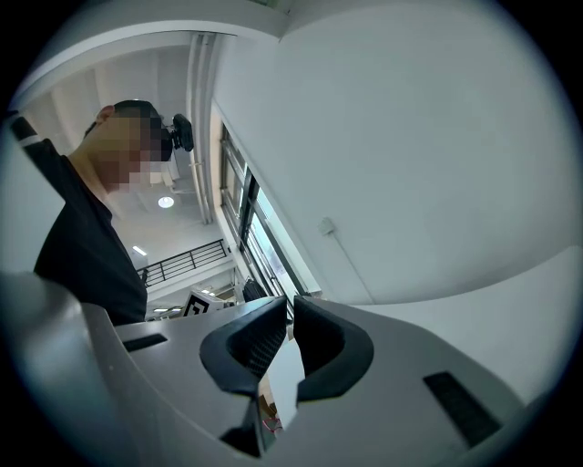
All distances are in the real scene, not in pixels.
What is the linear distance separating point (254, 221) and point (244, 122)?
5.298 ft

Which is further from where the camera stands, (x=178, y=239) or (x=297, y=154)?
(x=178, y=239)

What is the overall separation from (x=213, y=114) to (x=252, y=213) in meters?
2.334

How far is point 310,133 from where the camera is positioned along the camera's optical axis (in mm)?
656

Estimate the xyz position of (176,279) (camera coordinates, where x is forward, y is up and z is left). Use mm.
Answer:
(3689, -1622, 3931)

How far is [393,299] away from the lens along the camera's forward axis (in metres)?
0.552

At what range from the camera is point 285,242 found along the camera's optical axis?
1.937 m

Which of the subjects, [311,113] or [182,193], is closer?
[311,113]

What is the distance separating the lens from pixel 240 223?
2.862 metres

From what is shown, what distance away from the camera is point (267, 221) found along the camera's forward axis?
2.144 metres

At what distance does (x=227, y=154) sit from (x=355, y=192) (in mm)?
3072

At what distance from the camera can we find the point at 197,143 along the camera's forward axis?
259.5 cm

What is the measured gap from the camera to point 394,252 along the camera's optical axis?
0.507 meters

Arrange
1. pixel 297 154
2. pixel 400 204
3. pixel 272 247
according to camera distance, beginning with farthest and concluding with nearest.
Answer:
pixel 272 247 > pixel 297 154 > pixel 400 204

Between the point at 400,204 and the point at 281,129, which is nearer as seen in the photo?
the point at 400,204

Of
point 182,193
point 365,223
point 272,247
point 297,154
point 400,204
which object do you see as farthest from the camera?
point 182,193

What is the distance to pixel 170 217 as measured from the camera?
4.256 meters

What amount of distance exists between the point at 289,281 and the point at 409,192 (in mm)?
1981

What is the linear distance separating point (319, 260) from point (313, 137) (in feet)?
2.493

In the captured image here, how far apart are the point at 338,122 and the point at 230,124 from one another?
169.0cm

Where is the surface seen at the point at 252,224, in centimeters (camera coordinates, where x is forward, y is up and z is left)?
(260.6, 12.9, 77.6)

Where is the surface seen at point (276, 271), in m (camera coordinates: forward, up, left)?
(2.376, -0.707, 0.290)

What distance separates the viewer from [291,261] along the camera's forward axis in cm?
197.1
